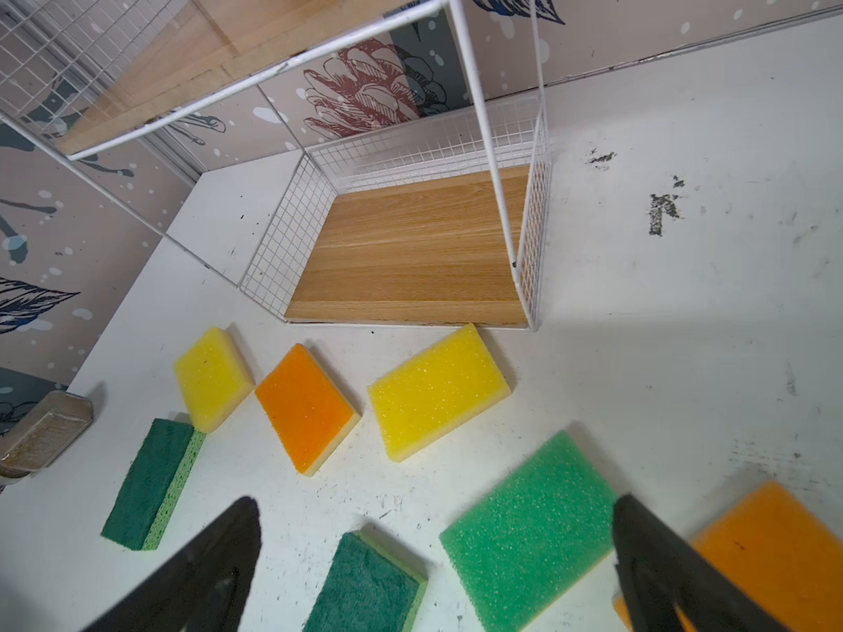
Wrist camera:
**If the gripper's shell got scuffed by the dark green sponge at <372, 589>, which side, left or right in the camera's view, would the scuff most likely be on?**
Left.

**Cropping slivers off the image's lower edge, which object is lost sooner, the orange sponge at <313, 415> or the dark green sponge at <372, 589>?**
The dark green sponge.

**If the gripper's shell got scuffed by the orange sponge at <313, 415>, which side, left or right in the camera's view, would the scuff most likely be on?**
Left.

